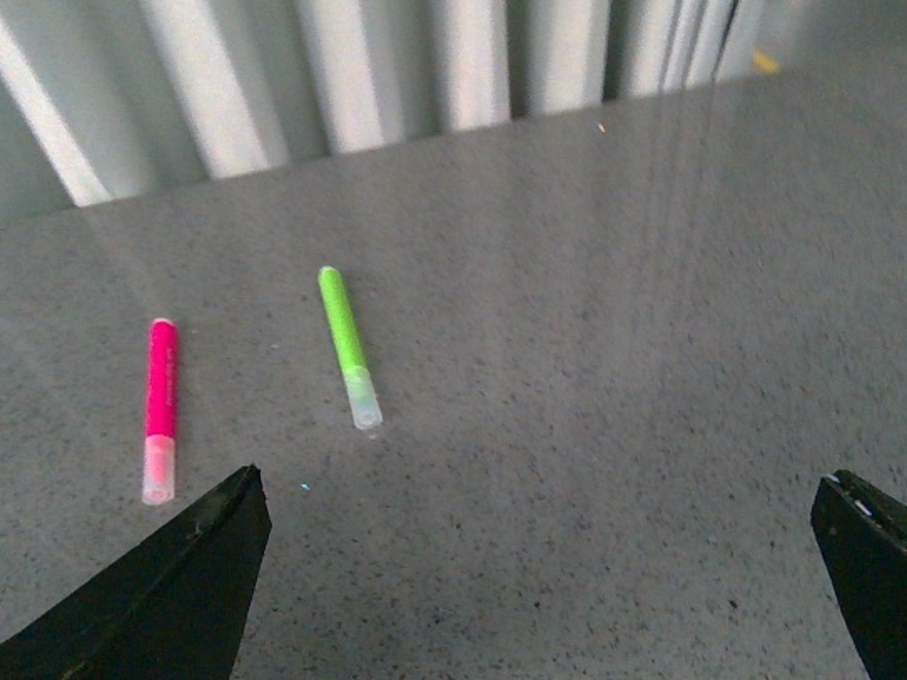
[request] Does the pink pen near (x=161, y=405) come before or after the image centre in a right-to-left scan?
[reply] after
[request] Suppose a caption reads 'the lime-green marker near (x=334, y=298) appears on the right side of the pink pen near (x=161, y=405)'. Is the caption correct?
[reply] yes
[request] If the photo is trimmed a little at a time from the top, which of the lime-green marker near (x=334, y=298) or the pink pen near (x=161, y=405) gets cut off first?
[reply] the lime-green marker
